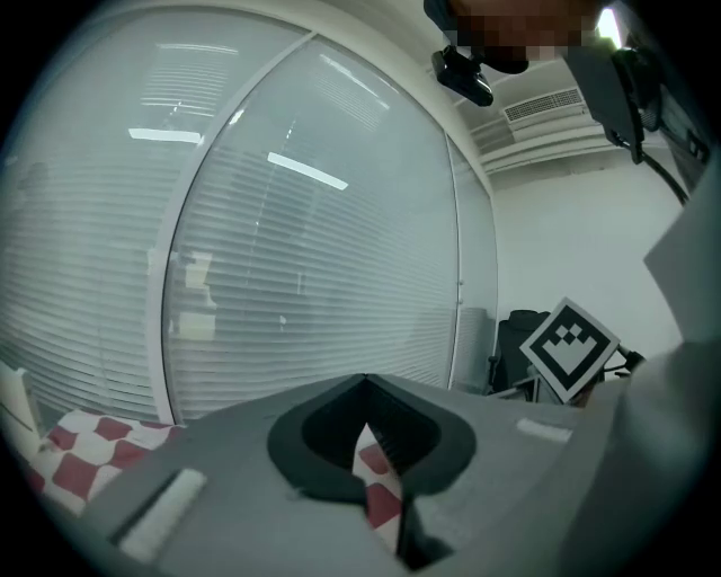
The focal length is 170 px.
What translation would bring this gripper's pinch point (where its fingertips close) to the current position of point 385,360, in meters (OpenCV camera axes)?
(0.069, 0.174, 0.407)

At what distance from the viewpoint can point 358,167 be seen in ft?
1.500

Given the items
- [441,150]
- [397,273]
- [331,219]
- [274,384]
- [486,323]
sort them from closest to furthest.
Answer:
[274,384], [331,219], [397,273], [441,150], [486,323]

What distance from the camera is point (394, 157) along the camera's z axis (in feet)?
1.820

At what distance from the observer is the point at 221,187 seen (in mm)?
257

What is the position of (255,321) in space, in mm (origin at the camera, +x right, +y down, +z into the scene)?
(-217, 66, 310)

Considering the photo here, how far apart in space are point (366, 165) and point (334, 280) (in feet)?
1.279

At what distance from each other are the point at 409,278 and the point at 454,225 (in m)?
0.514

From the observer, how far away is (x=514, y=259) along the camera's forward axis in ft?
4.618

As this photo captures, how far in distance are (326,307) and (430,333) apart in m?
0.480

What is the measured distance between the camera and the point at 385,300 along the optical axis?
516 millimetres

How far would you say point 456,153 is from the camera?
992mm

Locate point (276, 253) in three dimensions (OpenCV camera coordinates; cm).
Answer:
(-18.1, -7.7, 33.5)

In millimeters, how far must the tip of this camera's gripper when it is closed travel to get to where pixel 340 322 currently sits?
324

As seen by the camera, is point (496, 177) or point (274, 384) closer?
point (274, 384)

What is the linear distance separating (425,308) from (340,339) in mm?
376

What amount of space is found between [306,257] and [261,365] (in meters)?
0.259

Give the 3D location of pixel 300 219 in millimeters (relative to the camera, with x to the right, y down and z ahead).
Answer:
(-142, -162, 363)

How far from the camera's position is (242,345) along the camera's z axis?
0.963 feet

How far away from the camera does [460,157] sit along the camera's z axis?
102.6 cm

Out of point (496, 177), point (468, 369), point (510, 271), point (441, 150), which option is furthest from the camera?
point (496, 177)

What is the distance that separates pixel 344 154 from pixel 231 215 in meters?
0.360

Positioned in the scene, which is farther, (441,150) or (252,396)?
(441,150)

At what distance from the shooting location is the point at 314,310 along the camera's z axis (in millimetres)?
387

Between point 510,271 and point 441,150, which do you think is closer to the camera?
point 441,150

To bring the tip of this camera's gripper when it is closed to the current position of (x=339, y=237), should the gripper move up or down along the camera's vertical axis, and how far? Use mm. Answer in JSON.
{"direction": "up", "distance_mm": 187}

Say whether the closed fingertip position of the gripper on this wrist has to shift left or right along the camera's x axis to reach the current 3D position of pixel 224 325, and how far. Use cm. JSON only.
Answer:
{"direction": "left", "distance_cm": 27.5}
